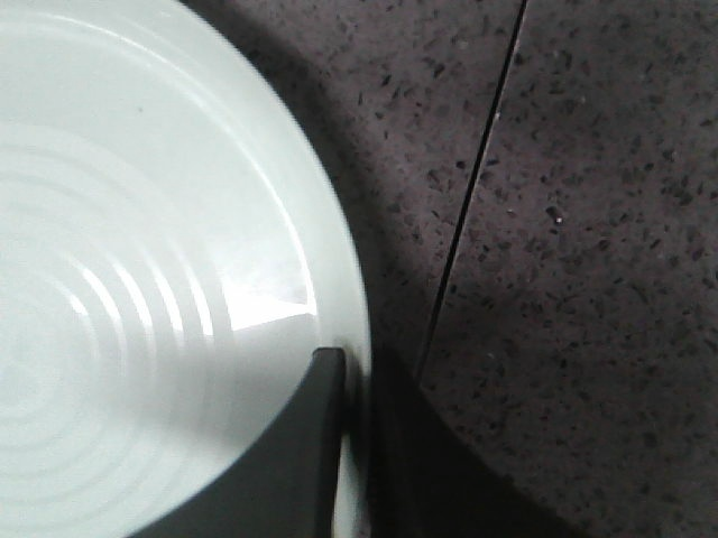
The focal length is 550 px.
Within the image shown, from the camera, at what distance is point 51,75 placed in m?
0.131

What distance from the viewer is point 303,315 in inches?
5.13

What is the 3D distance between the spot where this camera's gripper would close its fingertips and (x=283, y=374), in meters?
0.021

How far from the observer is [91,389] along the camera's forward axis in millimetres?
136

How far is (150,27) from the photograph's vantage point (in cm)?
12.6

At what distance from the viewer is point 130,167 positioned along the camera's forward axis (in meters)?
0.131

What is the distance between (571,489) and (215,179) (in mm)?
111

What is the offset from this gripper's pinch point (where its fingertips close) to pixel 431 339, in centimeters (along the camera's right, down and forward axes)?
(1.7, -0.9, 1.3)

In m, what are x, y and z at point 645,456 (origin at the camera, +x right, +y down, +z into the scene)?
(0.067, 0.048, 0.131)

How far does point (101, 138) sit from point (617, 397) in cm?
13.5

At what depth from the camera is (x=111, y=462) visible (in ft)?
0.449

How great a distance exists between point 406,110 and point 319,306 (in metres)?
0.050

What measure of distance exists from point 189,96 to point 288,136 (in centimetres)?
2.8

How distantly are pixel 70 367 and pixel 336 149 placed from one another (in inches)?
3.28

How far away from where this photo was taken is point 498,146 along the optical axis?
0.422ft

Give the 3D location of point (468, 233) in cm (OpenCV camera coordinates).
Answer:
(2.6, -0.4, 13.0)

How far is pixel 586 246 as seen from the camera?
0.129 metres

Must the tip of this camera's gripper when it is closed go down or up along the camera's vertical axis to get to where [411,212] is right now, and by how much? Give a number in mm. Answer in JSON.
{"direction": "up", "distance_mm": 39}

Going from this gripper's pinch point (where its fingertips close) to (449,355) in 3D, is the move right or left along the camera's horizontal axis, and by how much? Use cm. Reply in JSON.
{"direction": "right", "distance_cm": 2.2}

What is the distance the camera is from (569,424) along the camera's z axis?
13.2cm

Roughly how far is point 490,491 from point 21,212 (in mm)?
123

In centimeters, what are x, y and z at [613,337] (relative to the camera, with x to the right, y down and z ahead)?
(5.9, 2.0, 13.0)
